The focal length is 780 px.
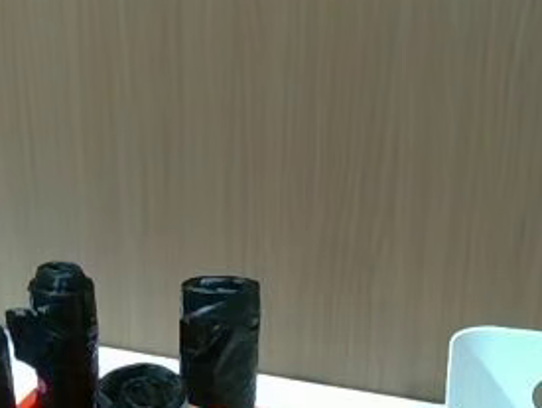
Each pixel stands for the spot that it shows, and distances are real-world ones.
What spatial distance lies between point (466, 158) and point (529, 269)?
0.318 feet

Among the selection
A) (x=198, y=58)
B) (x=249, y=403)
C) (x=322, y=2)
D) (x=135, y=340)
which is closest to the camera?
(x=249, y=403)

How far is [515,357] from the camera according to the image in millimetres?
508

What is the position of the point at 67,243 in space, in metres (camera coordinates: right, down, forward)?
(-0.182, 0.035, 0.688)

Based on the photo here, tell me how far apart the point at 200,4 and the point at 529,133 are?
10.25 inches

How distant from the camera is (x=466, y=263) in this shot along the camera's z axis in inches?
23.58

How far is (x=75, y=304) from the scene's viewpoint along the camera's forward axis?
45.6cm

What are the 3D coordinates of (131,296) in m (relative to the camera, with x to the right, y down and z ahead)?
(-0.125, 0.083, 0.689)

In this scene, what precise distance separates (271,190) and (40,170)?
20.9cm

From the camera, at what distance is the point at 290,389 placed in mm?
660

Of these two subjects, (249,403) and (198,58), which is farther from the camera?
(198,58)

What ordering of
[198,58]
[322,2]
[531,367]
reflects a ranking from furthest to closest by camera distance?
[198,58]
[322,2]
[531,367]

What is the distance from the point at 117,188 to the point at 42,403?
226mm

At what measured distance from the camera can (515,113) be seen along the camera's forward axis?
0.554 metres

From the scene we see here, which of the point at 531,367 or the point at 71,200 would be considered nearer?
the point at 531,367

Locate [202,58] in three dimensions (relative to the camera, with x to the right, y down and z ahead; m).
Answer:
(-0.054, -0.114, 0.604)

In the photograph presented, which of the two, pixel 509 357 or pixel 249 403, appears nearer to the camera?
pixel 249 403

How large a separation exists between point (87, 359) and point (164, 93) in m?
0.240

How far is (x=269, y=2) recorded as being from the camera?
57.7cm

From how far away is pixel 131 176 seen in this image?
65.2cm

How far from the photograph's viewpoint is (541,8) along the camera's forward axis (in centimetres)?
52.9

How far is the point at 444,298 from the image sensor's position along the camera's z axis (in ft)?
2.012

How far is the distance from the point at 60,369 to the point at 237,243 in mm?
217
